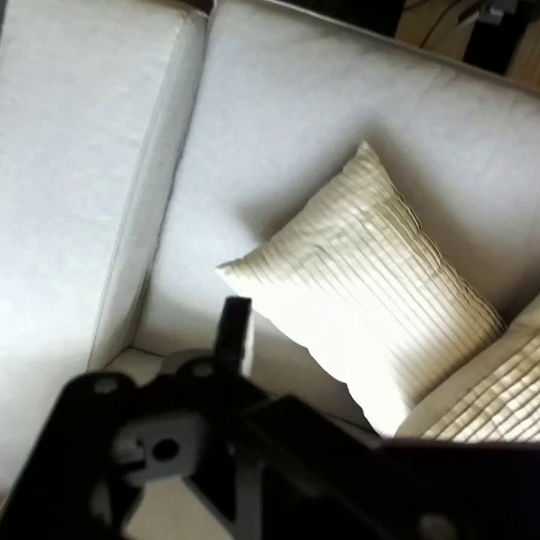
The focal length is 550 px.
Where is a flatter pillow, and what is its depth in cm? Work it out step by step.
Location: (350, 280)
Endpoints: (298, 214), (441, 381)
Apparent size = √((441 - 298)² + (381 - 214)²) = 220 px
True size ≈ 31.5 cm
Depth = focal length · true size / apparent size = 550 · 31.5 / 220 = 78.8 cm
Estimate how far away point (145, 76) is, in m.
0.771
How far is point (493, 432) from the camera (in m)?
0.704
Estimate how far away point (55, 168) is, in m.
0.812
